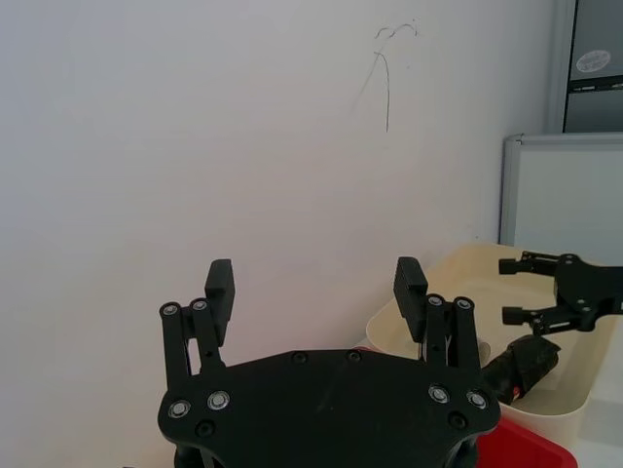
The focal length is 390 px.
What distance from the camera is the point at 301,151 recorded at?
0.452m

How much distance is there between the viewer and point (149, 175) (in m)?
0.335

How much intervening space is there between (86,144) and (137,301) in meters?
0.143

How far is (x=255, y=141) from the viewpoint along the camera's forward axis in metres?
0.405

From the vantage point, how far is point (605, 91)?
0.845 metres

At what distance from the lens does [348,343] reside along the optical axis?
602 millimetres

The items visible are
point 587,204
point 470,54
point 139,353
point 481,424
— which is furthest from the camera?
point 587,204

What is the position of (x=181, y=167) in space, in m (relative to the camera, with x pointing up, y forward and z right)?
(0.056, 0.354, -0.122)

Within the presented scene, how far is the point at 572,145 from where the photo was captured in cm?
75.8

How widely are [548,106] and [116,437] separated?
1.081 m

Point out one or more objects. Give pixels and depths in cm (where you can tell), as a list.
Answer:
- tub (504, 312)
- bag (521, 364): 43.8 cm

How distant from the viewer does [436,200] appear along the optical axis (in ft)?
2.289

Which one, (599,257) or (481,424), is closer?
(481,424)

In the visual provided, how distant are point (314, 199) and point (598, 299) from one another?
0.313 m

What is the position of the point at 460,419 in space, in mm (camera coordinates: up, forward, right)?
(-55, 110, 43)

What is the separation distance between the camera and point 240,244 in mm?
422

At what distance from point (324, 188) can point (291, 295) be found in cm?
14.4

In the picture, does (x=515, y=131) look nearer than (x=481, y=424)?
No
